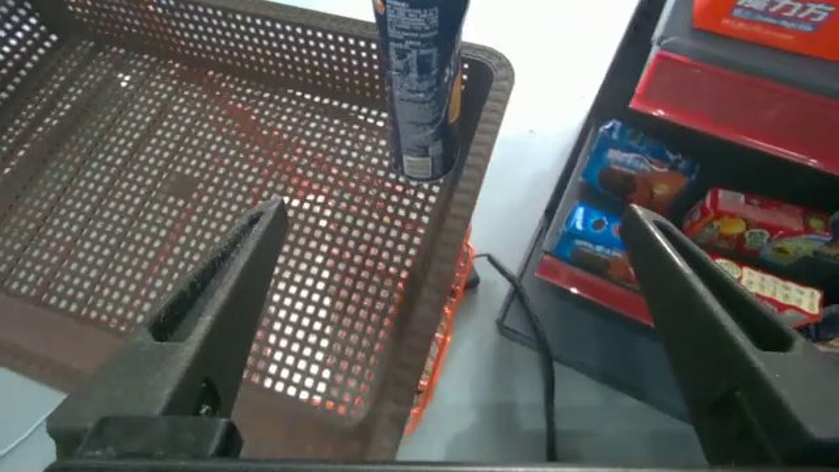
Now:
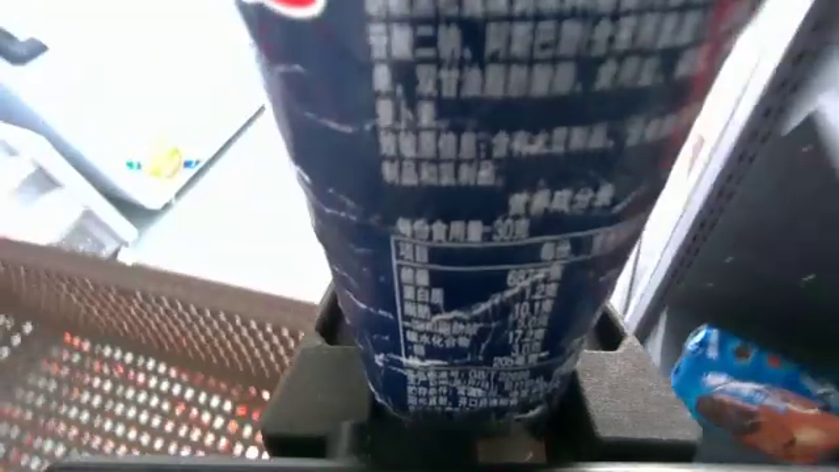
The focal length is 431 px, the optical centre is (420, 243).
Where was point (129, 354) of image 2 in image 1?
[227, 75]
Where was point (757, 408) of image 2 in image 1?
[634, 172]
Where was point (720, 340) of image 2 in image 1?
[621, 128]
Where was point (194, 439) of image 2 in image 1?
[282, 120]
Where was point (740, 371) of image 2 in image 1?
[630, 148]
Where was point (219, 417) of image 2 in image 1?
[296, 109]
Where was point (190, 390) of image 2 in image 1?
[274, 95]
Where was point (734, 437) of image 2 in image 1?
[619, 197]
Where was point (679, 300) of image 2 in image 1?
[607, 112]
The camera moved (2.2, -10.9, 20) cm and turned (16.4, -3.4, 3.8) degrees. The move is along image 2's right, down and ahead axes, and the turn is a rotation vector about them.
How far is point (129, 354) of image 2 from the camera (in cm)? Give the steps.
In image 1: (227, 75)
Lens distortion: small
Without the rotation = (227, 75) rotated by (-16.4, 3.4, -3.8) degrees = (262, 219)
Shift in y = 219 - 354 = -135 px
Pixels from centre = 219 - 243 = -24 px
Depth = (focal length × move down - pixels from centre × move ahead) / shift = (431 × (-10.9) - (-24) × 20) / (-135) = (-4697.9 - (-480)) / (-135) = -4217.9 / (-135) = 31.2 cm
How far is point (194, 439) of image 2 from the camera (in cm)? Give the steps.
In image 1: (282, 120)
Lens distortion: small
Without the rotation = (282, 120) rotated by (-16.4, 3.4, -3.8) degrees = (311, 255)
Shift in y = 255 - 439 = -184 px
Pixels from centre = 255 - 243 = 12 px
Depth = (focal length × move down - pixels from centre × move ahead) / shift = (431 × (-10.9) - 12 × 20) / (-184) = (-4697.9 - 240) / (-184) = -4937.9 / (-184) = 26.8 cm
